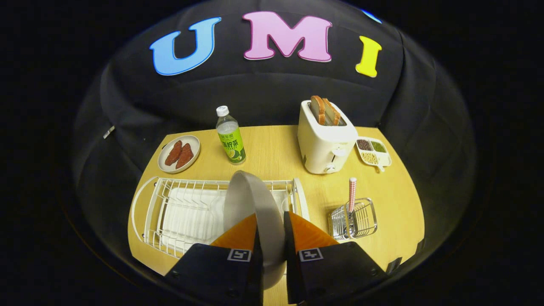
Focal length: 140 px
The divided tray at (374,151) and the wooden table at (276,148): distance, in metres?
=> 0.386 metres
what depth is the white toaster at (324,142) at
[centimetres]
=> 30.2 centimetres
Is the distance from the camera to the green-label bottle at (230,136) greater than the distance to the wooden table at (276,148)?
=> Nope
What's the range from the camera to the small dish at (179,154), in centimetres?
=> 44.4 centimetres
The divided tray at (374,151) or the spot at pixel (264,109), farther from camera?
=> The spot at pixel (264,109)
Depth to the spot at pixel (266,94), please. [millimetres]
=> 519 millimetres
